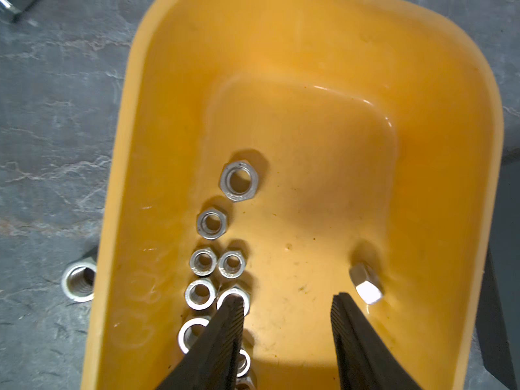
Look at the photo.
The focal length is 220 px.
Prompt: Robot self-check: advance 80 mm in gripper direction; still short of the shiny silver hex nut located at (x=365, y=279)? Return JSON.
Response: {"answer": false}

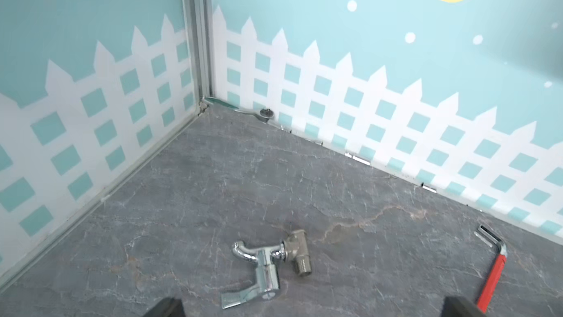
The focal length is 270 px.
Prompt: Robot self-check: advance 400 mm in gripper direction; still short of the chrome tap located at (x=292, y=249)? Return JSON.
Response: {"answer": false}

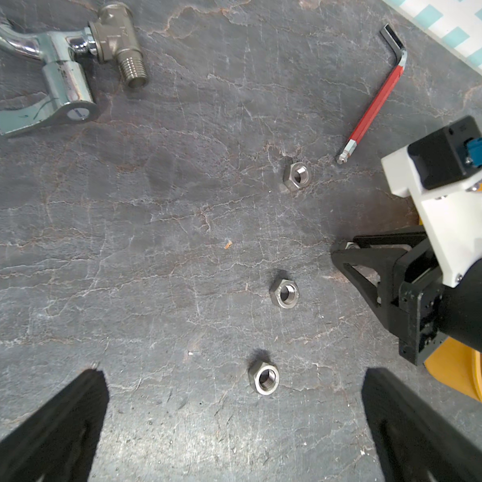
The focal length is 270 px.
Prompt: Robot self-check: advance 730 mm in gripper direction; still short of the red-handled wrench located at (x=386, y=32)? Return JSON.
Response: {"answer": false}

